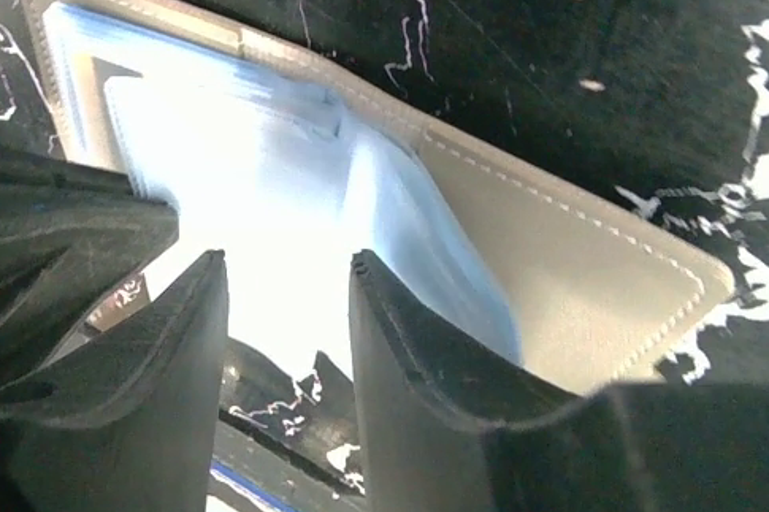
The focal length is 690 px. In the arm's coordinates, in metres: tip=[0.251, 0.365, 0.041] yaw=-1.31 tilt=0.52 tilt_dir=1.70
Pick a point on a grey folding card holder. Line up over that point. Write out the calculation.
Grey folding card holder: at (612, 287)
Where the gripper would land: (323, 206)
Error right in the picture ≈ 0.063 m
Error up in the picture ≈ 0.003 m
Picture right, in the arm's axes = (cos(yaw), sin(yaw)) = (cos(-1.31), sin(-1.31)) = (0.258, -0.966)
Picture up, in the arm's axes = (-sin(yaw), cos(yaw)) = (0.966, 0.258)
Move = error right * picture right + error up * picture up = 0.063 * (0.258, -0.966) + 0.003 * (0.966, 0.258) = (0.019, -0.060) m
Target = tip + move = (0.251, 0.365) + (0.019, -0.060) = (0.270, 0.305) m
Distance to move = sqrt(0.019^2 + (-0.060)^2) = 0.063 m
Lined up to begin with (within 0.02 m)? 0.063 >= 0.02, so no
